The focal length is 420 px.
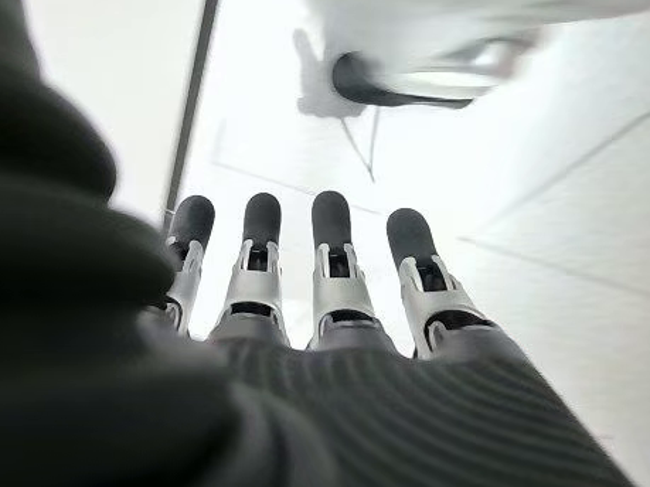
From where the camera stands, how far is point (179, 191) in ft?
1.96

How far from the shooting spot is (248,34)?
543mm

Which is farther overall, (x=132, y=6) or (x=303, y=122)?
(x=303, y=122)

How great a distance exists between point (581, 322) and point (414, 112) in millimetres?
323

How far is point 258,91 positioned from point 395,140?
0.644 ft

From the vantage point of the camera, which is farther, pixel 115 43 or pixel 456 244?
pixel 456 244

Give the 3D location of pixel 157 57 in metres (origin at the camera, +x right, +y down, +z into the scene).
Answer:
(-0.187, -0.210, 0.439)

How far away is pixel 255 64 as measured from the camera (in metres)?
0.55

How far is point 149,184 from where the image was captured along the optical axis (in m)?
0.53

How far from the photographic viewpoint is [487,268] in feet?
1.89

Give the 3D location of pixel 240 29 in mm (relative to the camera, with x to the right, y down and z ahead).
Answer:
(-114, -291, 542)

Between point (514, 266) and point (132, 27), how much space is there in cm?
52.0

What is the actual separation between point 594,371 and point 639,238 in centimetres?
16.9

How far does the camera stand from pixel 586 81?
1.668 ft

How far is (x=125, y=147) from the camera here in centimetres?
44.9

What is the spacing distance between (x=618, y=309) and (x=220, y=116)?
0.55 meters

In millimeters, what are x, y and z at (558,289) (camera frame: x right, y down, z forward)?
(278, 53, 567)

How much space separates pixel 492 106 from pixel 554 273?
0.708ft

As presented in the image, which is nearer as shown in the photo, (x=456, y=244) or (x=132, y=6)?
(x=132, y=6)

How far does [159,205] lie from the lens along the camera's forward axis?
0.57 metres

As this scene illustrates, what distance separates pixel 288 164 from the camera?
58.2cm
